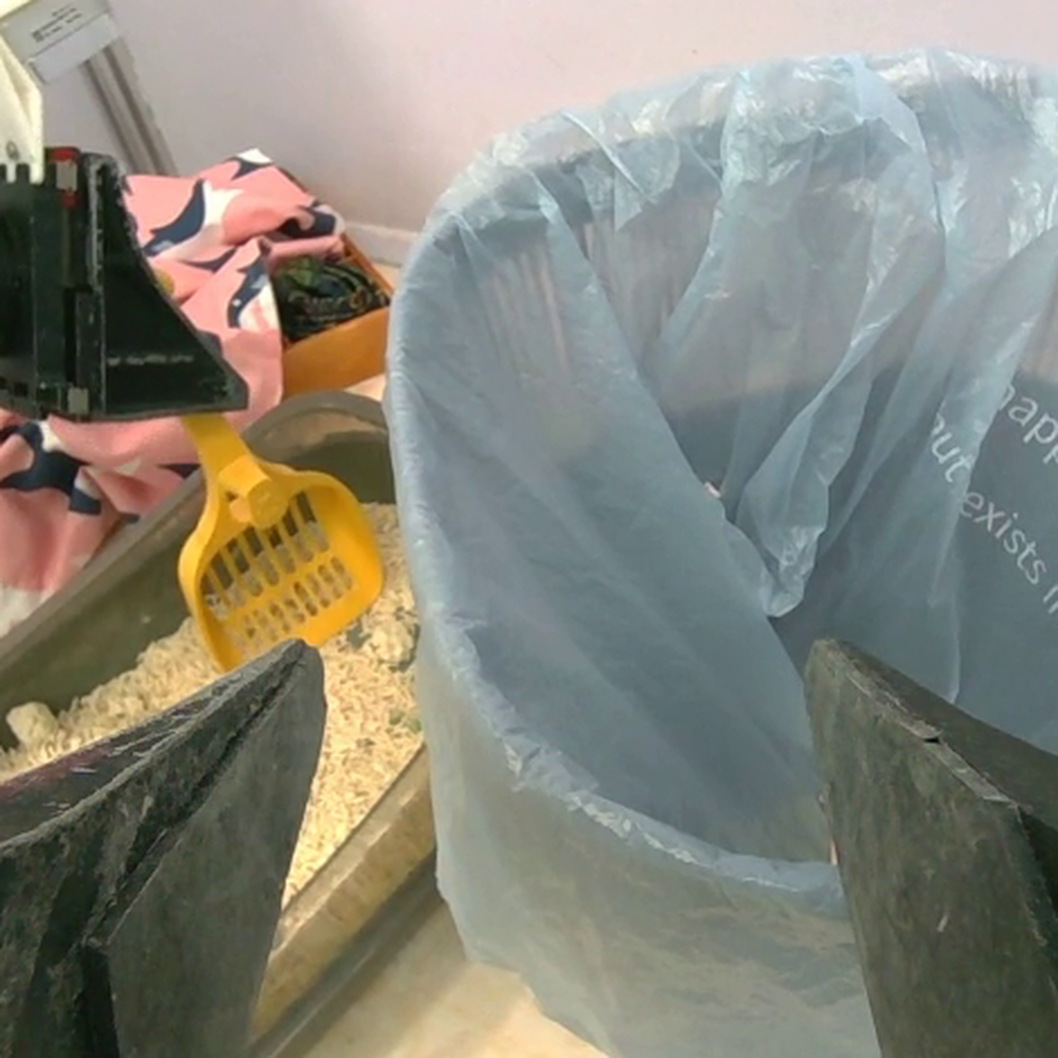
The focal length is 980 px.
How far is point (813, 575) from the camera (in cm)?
36.2
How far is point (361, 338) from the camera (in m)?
0.704
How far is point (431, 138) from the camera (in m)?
0.769
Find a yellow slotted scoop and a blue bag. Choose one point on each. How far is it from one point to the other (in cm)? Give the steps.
Yellow slotted scoop: pixel (278, 568), depth ≈ 47.8 cm
Blue bag: pixel (991, 428), depth ≈ 32.5 cm
Gap across the image ≈ 29.3 cm
Depth gap = 47.8 − 32.5 = 15.3 cm
Straight-line distance = √(gap across the image² + depth gap²) = √(29.3² + 15.3²) = 33.1 cm
